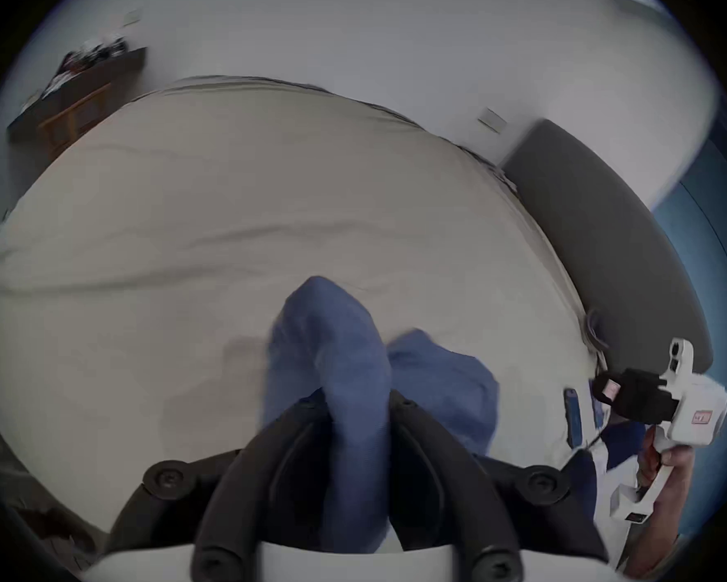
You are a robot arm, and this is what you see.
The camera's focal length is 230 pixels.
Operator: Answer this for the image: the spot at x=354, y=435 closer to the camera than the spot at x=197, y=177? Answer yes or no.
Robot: yes
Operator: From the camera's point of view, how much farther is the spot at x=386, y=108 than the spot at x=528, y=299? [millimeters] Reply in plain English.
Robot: I'd say 464 mm.
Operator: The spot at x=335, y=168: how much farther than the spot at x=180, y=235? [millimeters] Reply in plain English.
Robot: By about 217 mm.
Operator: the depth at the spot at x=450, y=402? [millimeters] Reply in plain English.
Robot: Maybe 227 mm.
